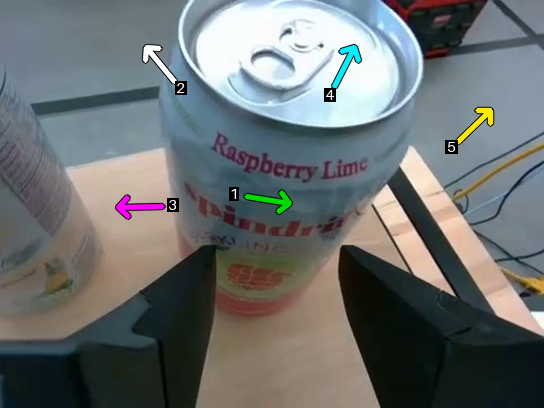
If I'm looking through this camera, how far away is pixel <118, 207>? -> 185 millimeters.
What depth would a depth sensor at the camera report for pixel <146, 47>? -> 1724 millimeters.
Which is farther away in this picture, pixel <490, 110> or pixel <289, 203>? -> Pixel <490, 110>.
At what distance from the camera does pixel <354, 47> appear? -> 90 millimeters.
